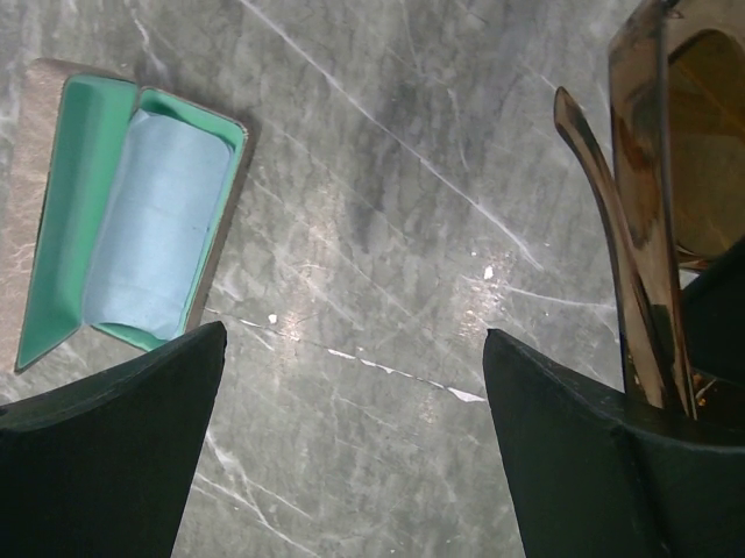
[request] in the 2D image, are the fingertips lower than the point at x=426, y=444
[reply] no
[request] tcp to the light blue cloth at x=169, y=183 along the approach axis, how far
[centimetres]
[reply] 13.6 centimetres
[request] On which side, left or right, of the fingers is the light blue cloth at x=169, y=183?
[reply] left
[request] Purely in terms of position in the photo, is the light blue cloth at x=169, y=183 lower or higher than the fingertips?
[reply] higher
